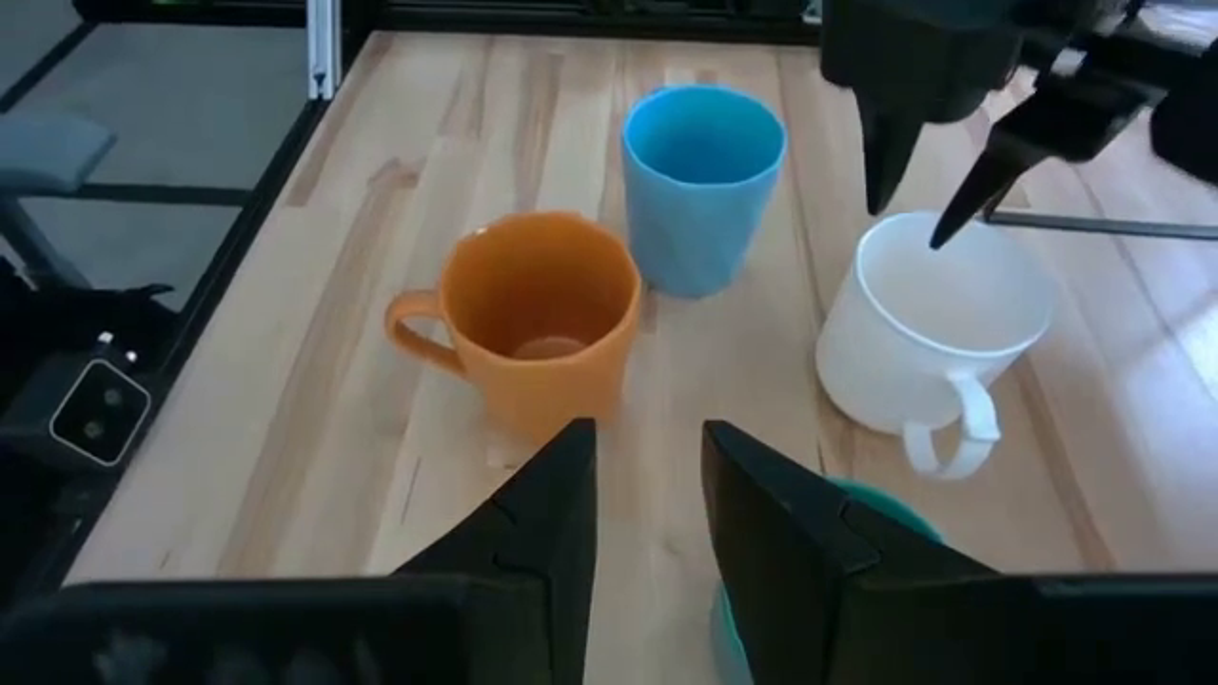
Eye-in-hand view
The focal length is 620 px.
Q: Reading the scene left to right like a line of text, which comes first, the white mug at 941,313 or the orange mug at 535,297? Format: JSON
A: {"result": "the orange mug"}
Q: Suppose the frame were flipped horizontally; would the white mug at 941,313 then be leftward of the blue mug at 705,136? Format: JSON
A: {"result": "yes"}
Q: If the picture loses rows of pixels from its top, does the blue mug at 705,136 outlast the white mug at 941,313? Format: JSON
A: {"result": "no"}
